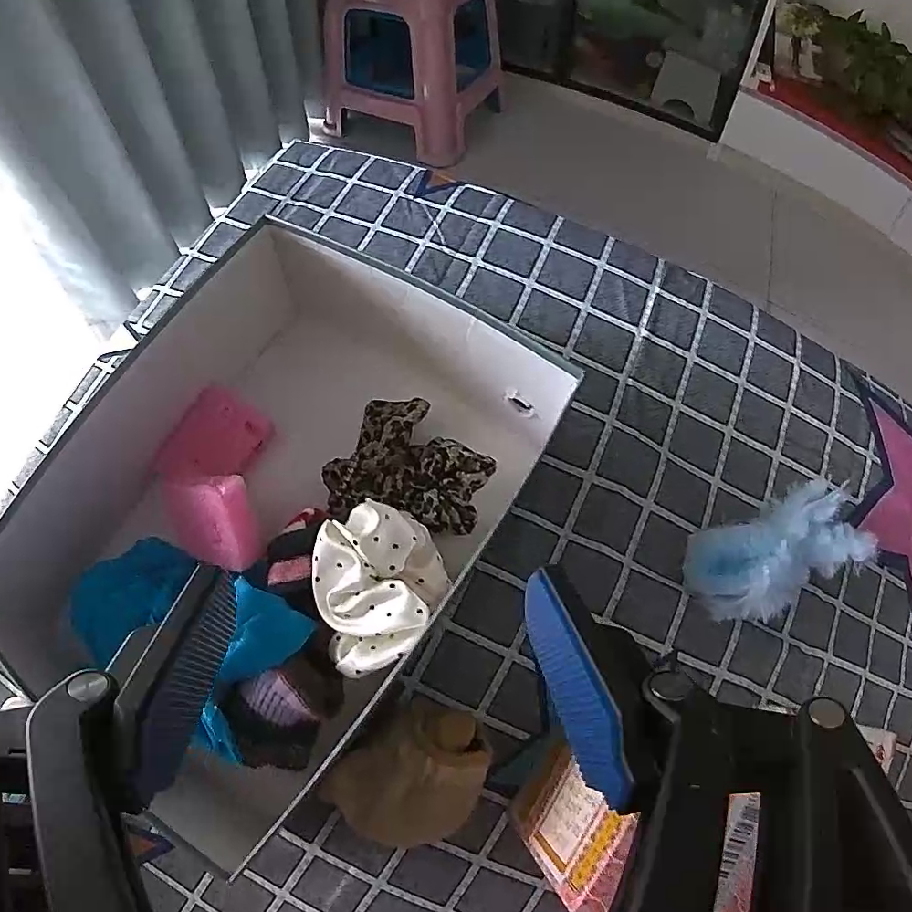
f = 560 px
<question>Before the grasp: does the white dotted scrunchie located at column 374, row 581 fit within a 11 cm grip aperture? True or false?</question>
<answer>true</answer>
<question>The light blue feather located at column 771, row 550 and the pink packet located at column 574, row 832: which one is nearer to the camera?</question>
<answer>The pink packet, I think.</answer>
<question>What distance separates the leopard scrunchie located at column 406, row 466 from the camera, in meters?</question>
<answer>I'd estimate 0.318 m.</answer>
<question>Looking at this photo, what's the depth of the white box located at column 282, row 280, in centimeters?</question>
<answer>Depth: 35.3 cm.</answer>
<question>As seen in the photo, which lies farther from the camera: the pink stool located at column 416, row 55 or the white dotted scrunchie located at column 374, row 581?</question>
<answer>The pink stool is farther.</answer>
